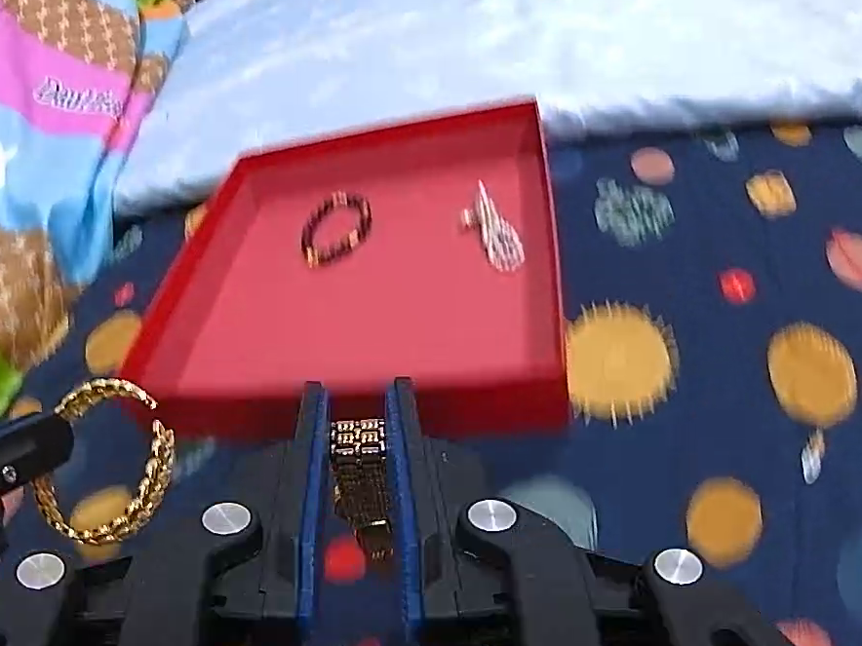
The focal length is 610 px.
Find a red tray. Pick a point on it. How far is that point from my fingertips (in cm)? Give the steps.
Where the fingertips would meet: at (364, 419), depth ≈ 12.9 cm
Red tray: at (244, 321), depth ≈ 39.9 cm
Ahead = object depth − fingertip depth = 39.9 − 12.9 = 27.0 cm
Right of the fingertips ≈ -7.8 cm
Down from the fingertips ≈ 0.9 cm
Straight-line distance = √(ahead² + right² + down²) = √(27.0² + (-7.8)² + 0.9²) = 28.1 cm
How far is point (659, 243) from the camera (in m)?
0.330
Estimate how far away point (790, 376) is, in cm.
23.4
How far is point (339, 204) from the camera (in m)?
0.464
